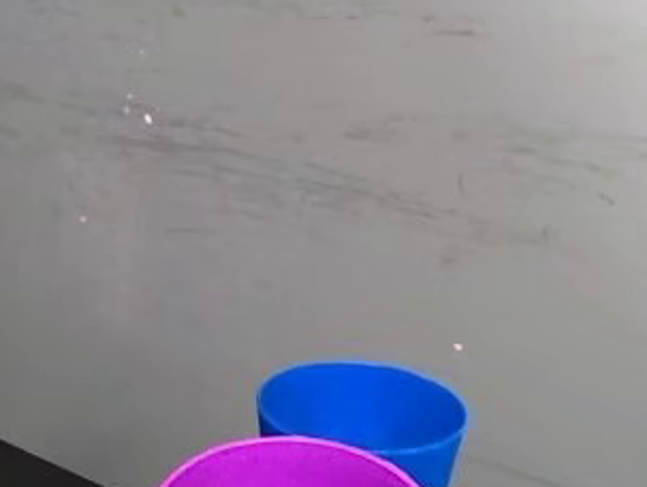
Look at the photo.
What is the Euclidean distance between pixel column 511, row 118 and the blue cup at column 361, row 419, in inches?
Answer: My estimate is 15.1 inches.
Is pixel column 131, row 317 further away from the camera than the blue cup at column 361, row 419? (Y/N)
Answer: Y
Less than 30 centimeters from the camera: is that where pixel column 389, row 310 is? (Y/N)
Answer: N
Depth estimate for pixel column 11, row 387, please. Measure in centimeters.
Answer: 98.5 centimeters or so.
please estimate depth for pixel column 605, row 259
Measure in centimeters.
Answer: I'd say 61.0 centimeters.
